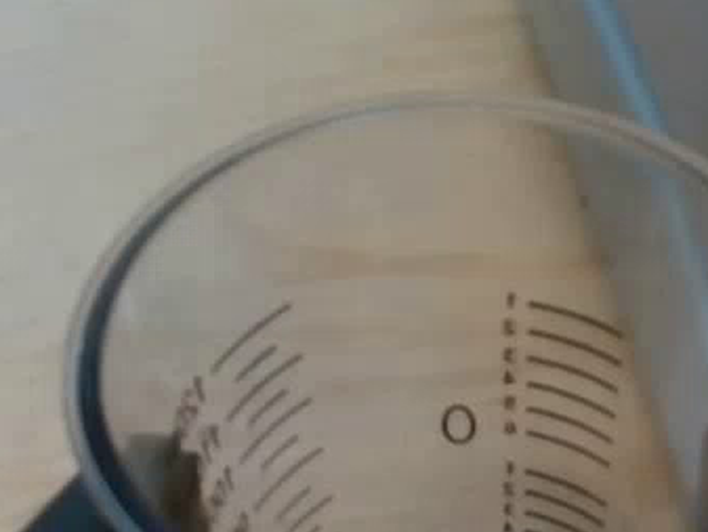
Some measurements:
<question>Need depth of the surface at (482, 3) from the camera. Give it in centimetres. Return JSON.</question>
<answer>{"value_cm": 34}</answer>
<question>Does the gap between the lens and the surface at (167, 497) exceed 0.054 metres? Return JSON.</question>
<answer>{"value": true}</answer>
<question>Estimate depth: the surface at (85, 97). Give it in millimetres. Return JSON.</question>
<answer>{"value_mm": 314}</answer>
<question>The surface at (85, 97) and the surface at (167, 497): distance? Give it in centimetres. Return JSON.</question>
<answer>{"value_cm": 22}</answer>
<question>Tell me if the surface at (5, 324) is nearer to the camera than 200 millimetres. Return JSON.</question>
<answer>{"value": false}</answer>
